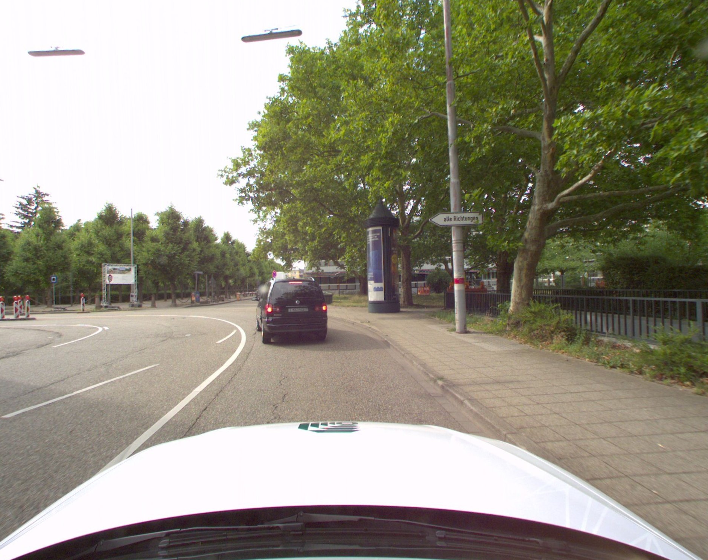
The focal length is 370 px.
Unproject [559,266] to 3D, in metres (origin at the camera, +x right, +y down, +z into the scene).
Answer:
(26.26, -1.73, 49.72)

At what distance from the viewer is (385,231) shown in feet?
56.1

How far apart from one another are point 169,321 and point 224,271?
31.7m

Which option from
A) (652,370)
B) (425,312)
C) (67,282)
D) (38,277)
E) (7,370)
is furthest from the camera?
(67,282)

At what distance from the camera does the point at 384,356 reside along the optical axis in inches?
305

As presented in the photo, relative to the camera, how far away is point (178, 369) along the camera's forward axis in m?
6.54

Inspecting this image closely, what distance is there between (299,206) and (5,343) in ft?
44.2

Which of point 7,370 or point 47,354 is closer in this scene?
point 7,370

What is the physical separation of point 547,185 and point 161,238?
3279cm

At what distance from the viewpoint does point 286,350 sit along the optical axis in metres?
8.70

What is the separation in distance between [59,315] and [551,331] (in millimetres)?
32402

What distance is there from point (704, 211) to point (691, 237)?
3.24 m

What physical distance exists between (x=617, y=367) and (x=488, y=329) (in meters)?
4.43

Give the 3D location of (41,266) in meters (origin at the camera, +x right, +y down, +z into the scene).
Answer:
(-30.92, -1.27, 33.56)

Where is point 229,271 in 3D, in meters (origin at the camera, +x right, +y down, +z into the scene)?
(-18.17, -1.22, 51.36)

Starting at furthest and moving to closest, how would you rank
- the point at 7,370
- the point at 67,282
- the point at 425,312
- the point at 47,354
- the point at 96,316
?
the point at 67,282 → the point at 96,316 → the point at 425,312 → the point at 47,354 → the point at 7,370

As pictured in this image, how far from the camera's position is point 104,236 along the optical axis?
109ft

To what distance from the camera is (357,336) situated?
10.6 m

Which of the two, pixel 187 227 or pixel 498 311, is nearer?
pixel 498 311

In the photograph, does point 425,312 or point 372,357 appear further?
point 425,312

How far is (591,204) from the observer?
34.5 feet

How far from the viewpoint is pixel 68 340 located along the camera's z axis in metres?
11.3

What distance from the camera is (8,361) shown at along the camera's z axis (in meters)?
7.79
